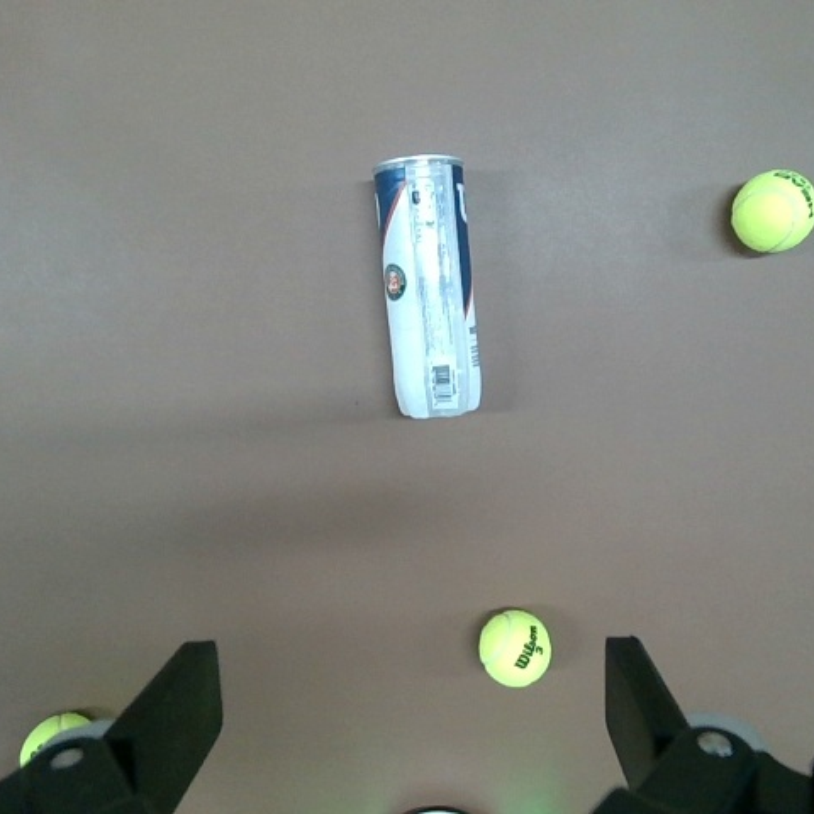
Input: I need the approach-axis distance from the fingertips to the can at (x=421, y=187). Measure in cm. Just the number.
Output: 37.1
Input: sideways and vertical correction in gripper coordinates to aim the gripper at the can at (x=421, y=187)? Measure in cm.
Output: 1.3 to the left; 19.1 up
